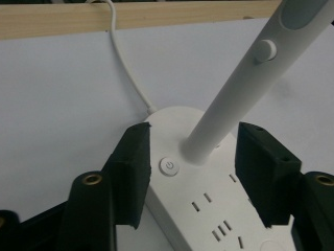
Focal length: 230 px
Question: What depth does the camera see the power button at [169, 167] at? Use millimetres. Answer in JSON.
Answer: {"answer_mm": 177}

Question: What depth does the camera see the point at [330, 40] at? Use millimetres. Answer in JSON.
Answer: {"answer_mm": 501}

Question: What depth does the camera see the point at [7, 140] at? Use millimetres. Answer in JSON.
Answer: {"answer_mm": 188}

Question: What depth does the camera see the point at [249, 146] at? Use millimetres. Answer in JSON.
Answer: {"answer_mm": 90}

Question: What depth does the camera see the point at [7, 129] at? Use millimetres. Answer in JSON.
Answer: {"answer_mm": 193}

